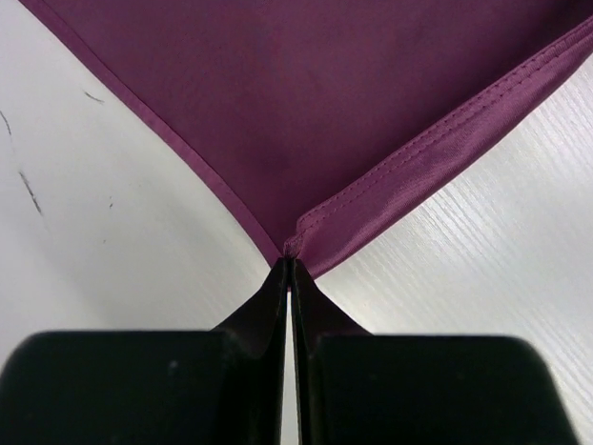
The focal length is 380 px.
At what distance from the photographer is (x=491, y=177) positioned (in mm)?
177

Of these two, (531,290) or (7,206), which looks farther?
(7,206)

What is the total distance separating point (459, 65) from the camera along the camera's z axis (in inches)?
6.50

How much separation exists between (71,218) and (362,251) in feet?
0.520

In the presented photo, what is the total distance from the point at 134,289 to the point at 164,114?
97 millimetres

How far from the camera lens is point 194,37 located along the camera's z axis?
0.177 metres

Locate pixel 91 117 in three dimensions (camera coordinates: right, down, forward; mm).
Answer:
(-106, -54, 191)

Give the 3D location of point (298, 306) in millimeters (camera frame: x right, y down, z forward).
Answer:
(1, 22, 98)

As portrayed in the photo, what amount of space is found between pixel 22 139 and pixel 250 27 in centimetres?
13.5

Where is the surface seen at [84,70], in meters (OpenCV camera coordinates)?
(-0.107, -0.077, 0.187)

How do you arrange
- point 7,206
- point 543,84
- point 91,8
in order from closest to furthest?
point 543,84 < point 91,8 < point 7,206

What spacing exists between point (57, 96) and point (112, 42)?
4.2 centimetres

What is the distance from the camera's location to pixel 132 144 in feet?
0.630

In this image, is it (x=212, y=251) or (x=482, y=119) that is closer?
(x=482, y=119)

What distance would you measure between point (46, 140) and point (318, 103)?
5.72 inches

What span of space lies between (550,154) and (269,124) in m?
0.132

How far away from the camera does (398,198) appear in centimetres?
17.3

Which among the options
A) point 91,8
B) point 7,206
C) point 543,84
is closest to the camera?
point 543,84

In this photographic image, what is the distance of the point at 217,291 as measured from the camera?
8.01 inches

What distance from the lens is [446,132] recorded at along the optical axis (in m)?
0.167

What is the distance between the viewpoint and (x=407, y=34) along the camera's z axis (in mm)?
166

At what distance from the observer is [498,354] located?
3.4cm
